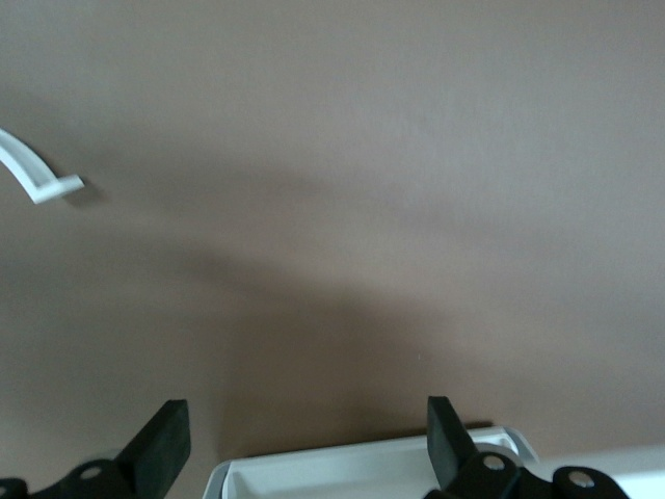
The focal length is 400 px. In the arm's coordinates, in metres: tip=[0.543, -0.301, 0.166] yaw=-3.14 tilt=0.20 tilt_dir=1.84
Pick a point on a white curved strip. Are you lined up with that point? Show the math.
White curved strip: pixel (31, 177)
Spot straight below the gripper: (311, 272)
Offset right in the picture ≈ -0.193 m
Offset up in the picture ≈ 0.084 m
Picture right, in the arm's axes = (cos(yaw), sin(yaw)) = (cos(-3.14), sin(-3.14)) = (-1.000, -0.002)
Picture up, in the arm's axes = (-sin(yaw), cos(yaw)) = (0.002, -1.000)
Move = offset right × picture right + offset up × picture up = -0.193 × (-1.000, -0.002) + 0.084 × (0.002, -1.000) = (0.193, -0.084) m
Goal = tip + move = (0.543, -0.301) + (0.193, -0.084) = (0.736, -0.385) m
Length of the move = √(0.193² + (-0.084)²) = 0.210 m
Lined up (within 0.02 m)? 0.210 ≥ 0.02, so no
